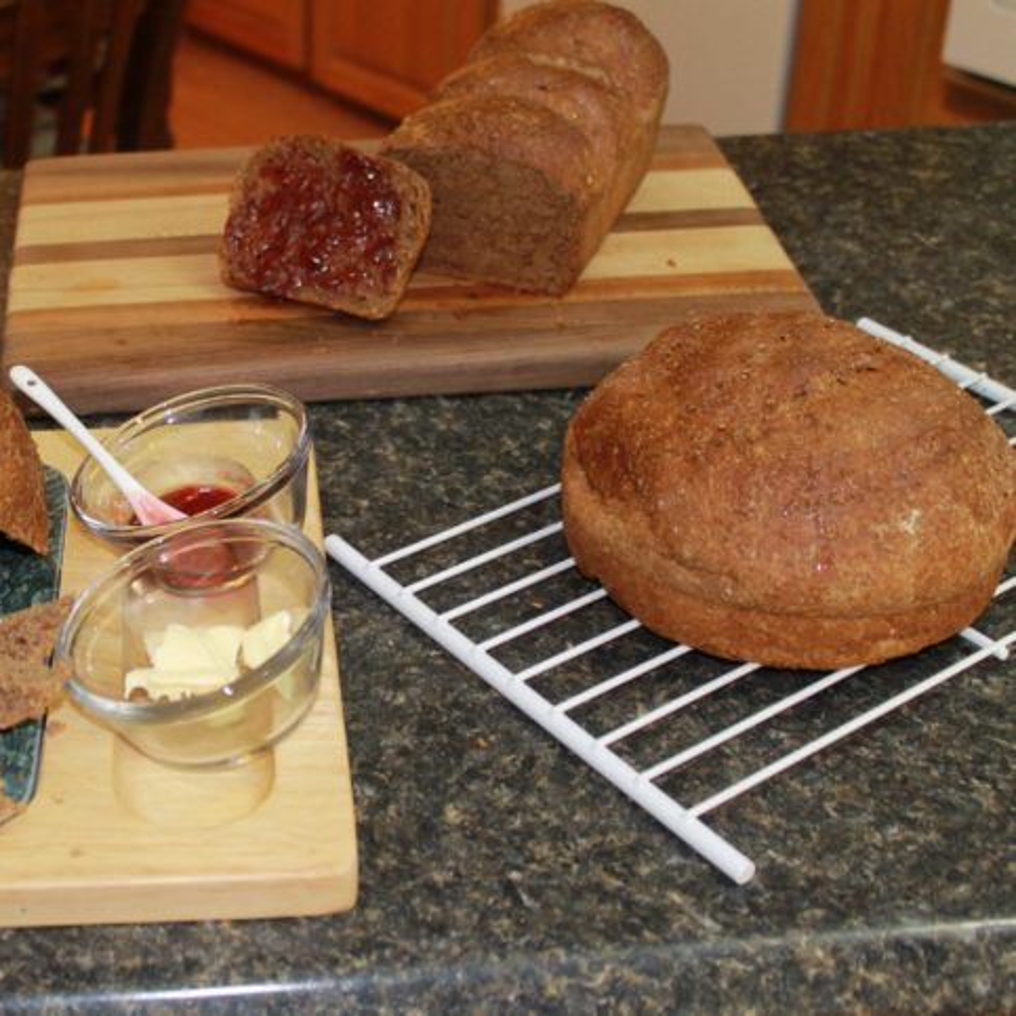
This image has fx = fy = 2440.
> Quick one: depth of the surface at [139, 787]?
Roughly 36 inches
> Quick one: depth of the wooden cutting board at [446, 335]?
Roughly 46 inches
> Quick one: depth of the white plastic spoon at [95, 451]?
Roughly 40 inches
